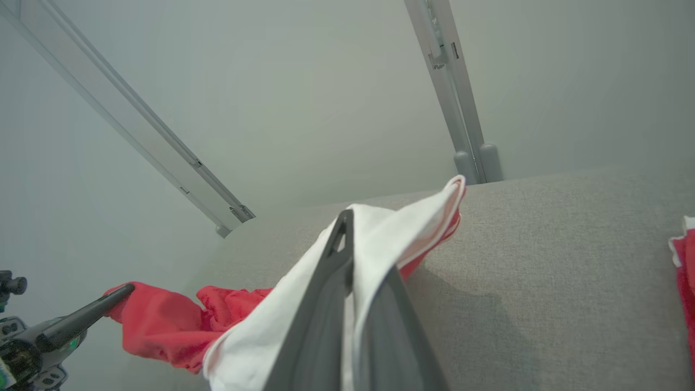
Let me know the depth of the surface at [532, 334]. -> 22.3 centimeters
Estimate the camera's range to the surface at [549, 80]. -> 49.8 centimeters
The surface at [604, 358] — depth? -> 19.0 centimeters
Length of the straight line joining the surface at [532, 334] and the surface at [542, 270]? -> 6.6 centimeters
